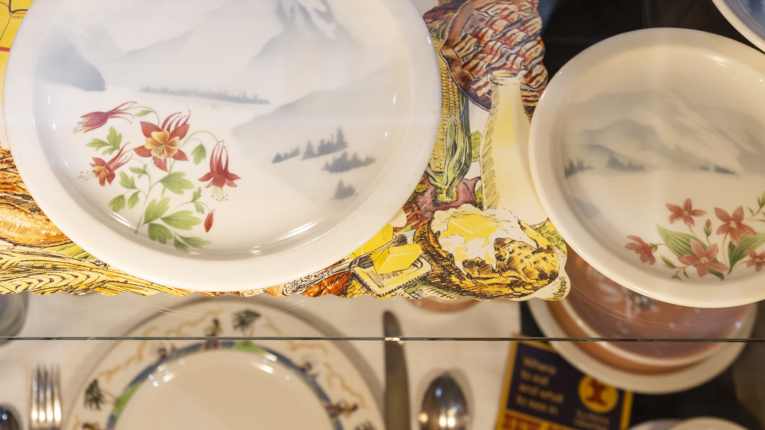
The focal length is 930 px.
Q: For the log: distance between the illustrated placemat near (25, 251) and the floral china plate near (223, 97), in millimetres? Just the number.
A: 145
